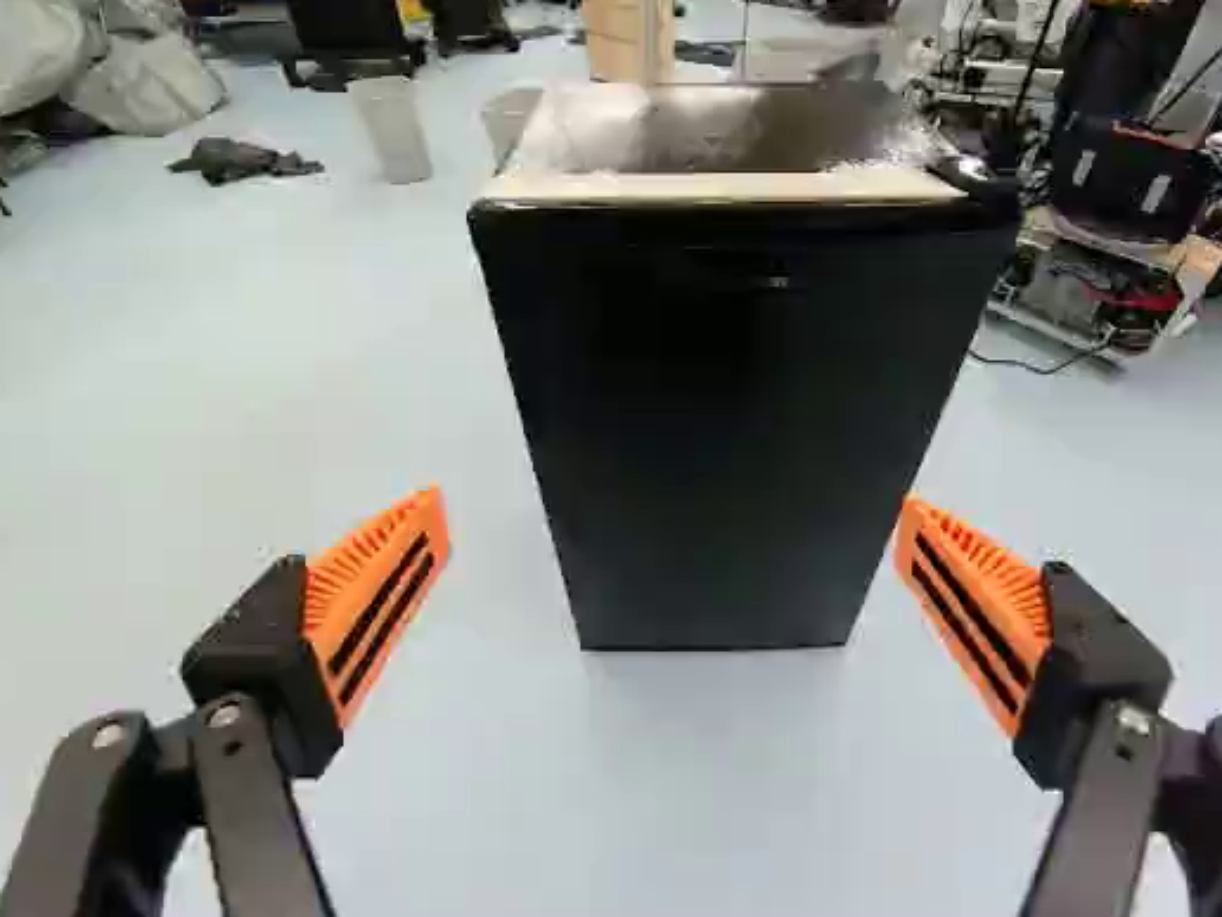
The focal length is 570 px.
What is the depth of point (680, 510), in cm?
73.1
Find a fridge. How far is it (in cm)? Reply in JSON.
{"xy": [716, 415], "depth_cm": 62.0}
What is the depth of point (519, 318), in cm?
53.5
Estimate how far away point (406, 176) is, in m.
2.680
